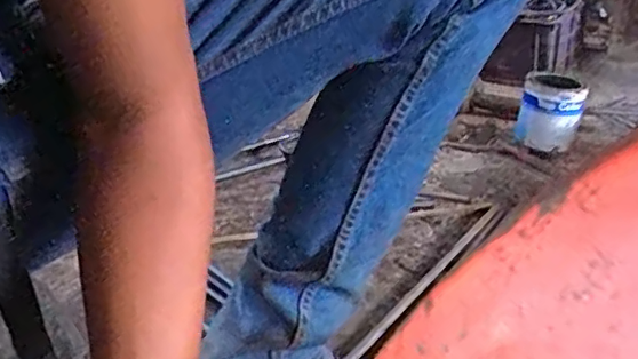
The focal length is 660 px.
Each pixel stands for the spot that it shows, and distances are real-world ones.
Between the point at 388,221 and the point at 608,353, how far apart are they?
18.42 inches

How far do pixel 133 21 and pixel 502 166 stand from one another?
0.97 meters

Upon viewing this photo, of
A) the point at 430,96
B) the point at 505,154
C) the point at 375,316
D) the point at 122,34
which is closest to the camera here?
the point at 122,34

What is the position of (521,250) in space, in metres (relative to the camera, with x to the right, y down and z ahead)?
(0.030, 0.011, 0.097)

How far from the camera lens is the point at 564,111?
3.874 ft

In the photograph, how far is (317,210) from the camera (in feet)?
1.79

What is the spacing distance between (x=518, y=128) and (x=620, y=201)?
1.24 meters

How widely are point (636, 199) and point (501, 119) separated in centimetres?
133.9

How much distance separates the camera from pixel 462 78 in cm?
52.6

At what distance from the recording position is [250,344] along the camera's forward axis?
556 millimetres

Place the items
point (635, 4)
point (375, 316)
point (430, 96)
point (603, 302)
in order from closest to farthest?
1. point (603, 302)
2. point (430, 96)
3. point (375, 316)
4. point (635, 4)

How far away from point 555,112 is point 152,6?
1.02 metres

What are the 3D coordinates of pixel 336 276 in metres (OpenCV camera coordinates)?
(0.015, 0.081, 0.549)

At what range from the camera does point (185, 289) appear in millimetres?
356

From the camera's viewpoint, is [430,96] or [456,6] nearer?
[456,6]

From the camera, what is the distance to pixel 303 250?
0.55m

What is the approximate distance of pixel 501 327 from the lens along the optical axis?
0.10 metres

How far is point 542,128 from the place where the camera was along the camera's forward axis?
3.960 feet

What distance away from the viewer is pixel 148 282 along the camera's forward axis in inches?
13.52

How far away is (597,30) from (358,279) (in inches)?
58.08

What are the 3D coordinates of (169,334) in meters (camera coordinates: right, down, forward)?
(-0.078, 0.081, 0.346)

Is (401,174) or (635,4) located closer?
(401,174)

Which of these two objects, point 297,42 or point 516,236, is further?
point 297,42
